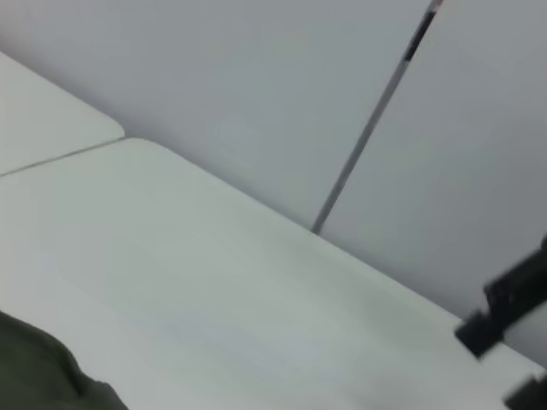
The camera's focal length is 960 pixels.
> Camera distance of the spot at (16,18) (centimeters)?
86.5 cm
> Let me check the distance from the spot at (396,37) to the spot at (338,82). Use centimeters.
5.8 cm
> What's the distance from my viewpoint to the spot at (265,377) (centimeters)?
56.0 cm
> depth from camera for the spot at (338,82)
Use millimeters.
779 mm
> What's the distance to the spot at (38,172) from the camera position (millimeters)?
672 mm
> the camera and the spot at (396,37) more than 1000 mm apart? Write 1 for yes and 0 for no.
0
